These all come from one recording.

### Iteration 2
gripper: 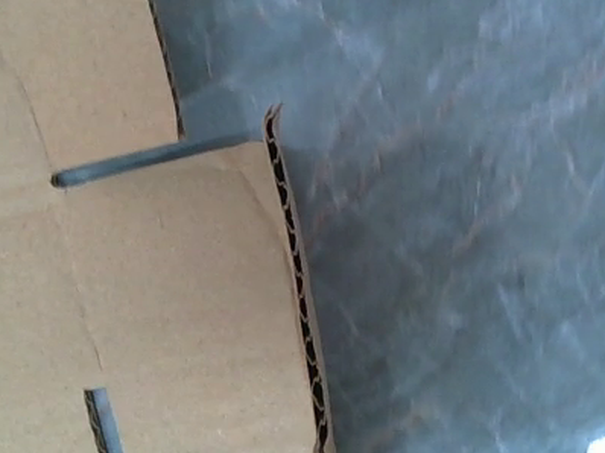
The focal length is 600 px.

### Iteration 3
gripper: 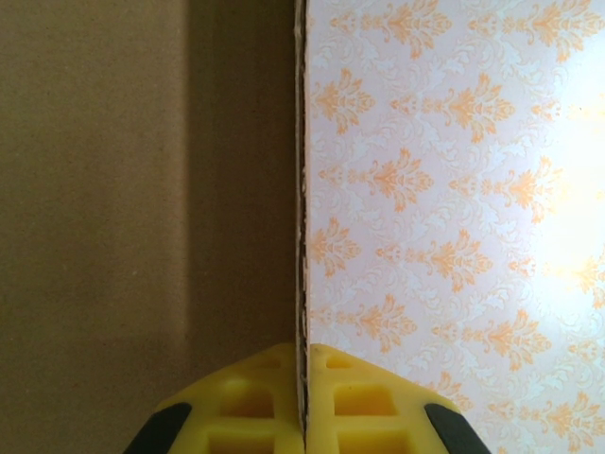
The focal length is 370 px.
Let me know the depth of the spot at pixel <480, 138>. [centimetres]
Maybe 33.7 cm.

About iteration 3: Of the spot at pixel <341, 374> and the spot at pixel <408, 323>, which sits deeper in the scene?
I think the spot at pixel <408, 323>.


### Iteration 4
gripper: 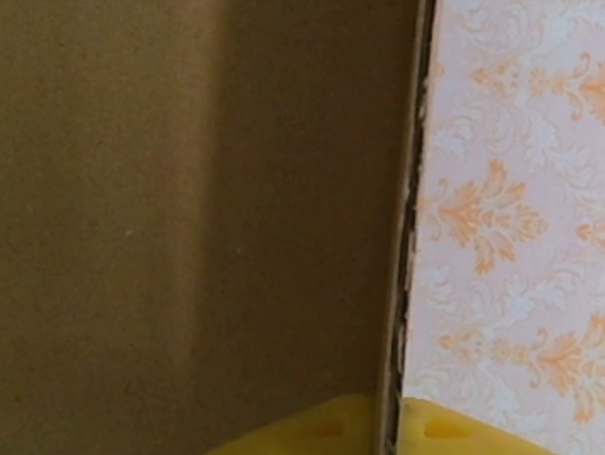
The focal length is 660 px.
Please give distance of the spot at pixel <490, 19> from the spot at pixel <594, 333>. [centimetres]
About 16.9 cm apart.

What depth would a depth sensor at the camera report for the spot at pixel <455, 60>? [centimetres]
It's 32.5 cm away.

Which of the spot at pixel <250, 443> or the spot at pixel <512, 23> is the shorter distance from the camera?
The spot at pixel <250, 443> is closest.


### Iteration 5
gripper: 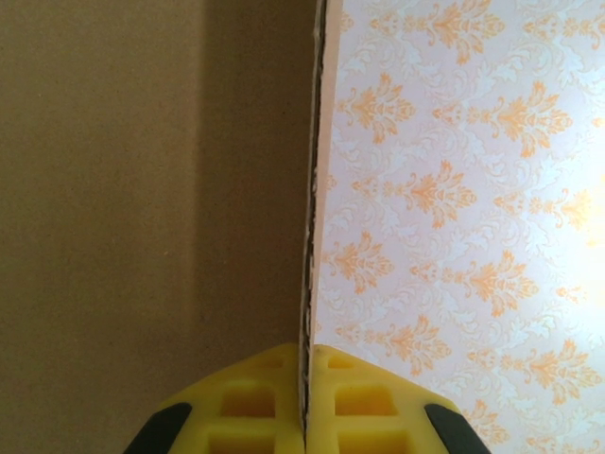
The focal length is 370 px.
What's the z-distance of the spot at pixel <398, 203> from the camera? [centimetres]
Estimated at 33.7 cm.

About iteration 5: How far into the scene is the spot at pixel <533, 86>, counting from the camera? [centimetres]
30.1 cm from the camera.


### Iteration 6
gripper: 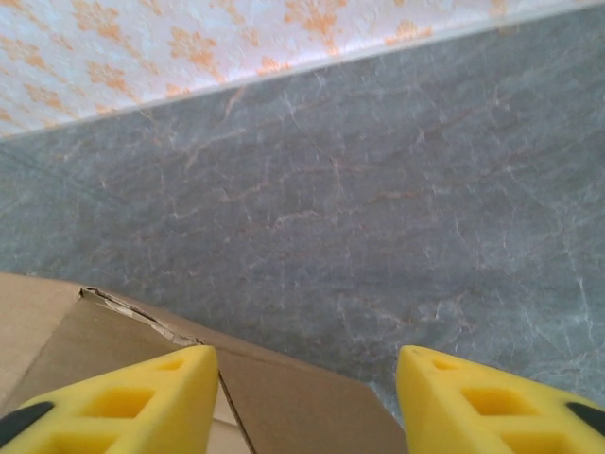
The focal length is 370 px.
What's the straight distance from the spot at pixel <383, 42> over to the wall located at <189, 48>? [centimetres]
Around 20.2 cm, point to point.

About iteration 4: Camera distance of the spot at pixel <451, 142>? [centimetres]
It's about 33.5 cm away.


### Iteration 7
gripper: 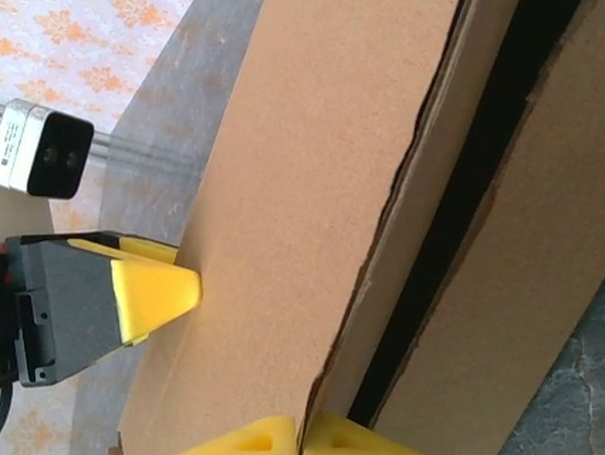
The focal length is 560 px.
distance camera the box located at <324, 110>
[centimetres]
17.0 cm, roughly.

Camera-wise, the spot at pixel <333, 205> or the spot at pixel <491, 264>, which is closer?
The spot at pixel <491, 264>, by the look of it.

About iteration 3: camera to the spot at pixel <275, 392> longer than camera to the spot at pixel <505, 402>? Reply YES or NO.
NO.

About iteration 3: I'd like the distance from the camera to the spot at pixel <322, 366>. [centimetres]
That's 7.7 cm.

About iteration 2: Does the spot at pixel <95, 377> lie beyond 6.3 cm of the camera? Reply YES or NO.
YES.

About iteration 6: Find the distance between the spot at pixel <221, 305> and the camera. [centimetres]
29.9 cm or so.

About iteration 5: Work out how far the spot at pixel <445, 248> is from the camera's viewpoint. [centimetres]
I'd estimate 33.3 cm.

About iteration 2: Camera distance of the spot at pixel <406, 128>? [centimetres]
Somewhere near 13.2 cm.

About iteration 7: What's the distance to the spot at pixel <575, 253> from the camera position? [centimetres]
The spot at pixel <575, 253> sits about 12.6 cm away.

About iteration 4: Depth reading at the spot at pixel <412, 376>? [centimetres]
36.9 cm from the camera.

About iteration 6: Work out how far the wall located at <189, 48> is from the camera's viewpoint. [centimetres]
That's 38.5 cm.

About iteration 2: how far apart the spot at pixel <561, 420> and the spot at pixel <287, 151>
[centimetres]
My estimate is 8.7 cm.

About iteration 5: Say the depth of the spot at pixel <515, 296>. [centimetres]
The camera is 32.5 cm from the spot at pixel <515, 296>.

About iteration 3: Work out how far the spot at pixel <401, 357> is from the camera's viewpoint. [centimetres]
It's about 37.3 cm away.

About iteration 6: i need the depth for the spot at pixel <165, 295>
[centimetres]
It's roughly 33.0 cm from the lens.

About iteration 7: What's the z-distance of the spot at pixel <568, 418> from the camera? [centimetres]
It's roughly 14.0 cm from the lens.

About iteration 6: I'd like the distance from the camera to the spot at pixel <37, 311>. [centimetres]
It's 12.3 cm away.

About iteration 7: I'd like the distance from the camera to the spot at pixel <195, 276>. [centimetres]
The spot at pixel <195, 276> sits about 23.9 cm away.

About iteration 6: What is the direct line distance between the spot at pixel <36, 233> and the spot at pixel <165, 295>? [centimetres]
The distance is about 26.5 cm.

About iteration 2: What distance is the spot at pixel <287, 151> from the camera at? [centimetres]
13.7 cm from the camera.

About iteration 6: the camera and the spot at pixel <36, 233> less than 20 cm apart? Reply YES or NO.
NO.

